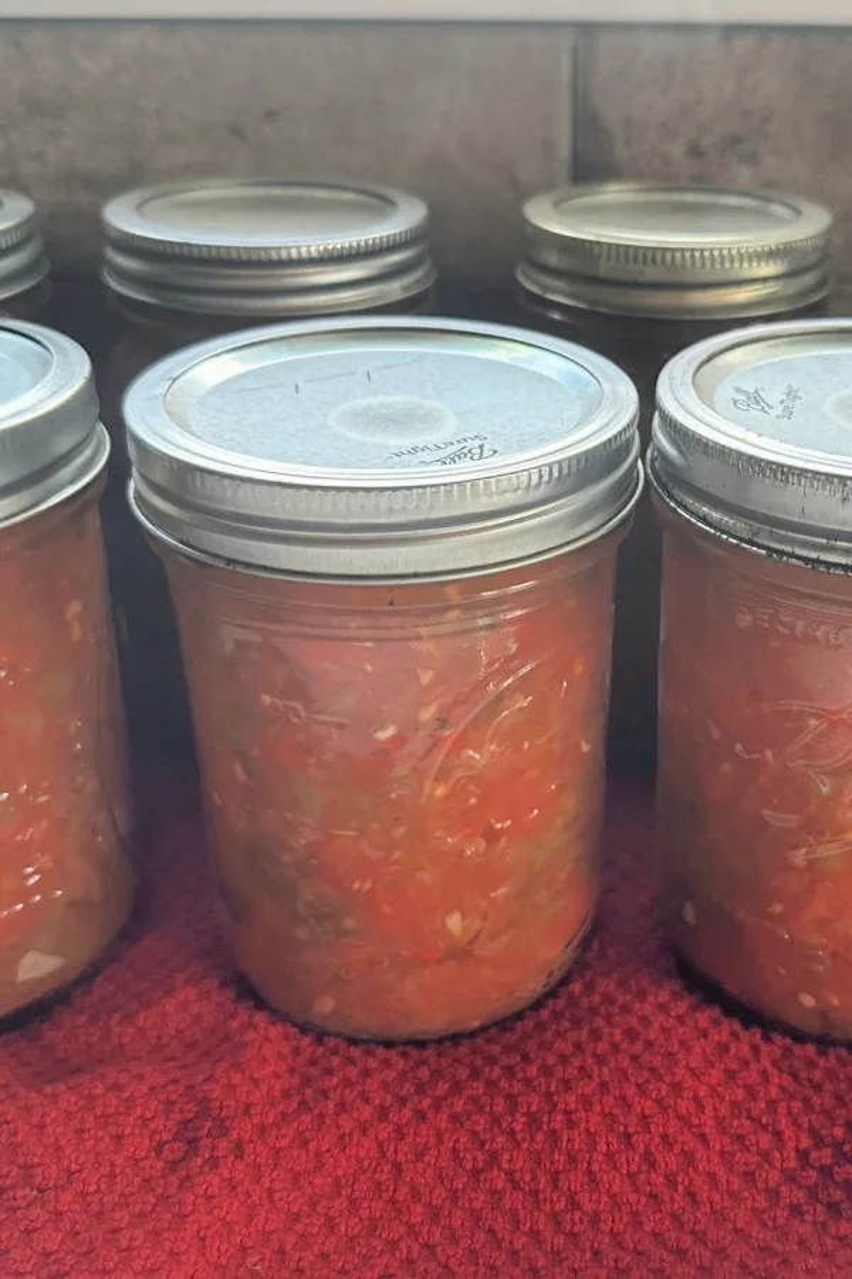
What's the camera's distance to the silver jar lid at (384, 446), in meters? Roughly 0.328 m from the viewpoint.
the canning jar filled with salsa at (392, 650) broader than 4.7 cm yes
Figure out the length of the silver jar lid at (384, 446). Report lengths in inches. Around 3.5 in, longest side.
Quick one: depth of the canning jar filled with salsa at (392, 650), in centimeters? Depth: 32.1 cm.
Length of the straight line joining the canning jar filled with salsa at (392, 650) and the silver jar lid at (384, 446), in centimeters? About 3.7 cm, straight-line.
